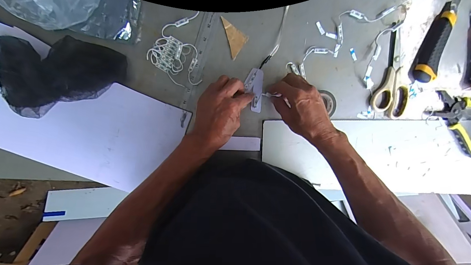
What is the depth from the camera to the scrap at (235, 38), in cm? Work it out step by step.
Edges: (222, 16), (234, 60)
Physical size across the line of sight ~ 8.8 cm
Size in pixels = sqrt((234 - 222)**2 + (60 - 16)**2) = 46 px
Focal length ~ 220 px
Depth = focal length * physical size / size in pixels = 220 * 8.8 / 46 = 42.1 cm
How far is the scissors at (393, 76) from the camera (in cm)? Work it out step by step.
Edges: (400, 29), (374, 110)
Physical size across the line of sight ~ 17.7 cm
Size in pixels = sqrt((400 - 374)**2 + (110 - 29)**2) = 85 px
Depth = focal length * physical size / size in pixels = 220 * 17.7 / 85 = 45.8 cm
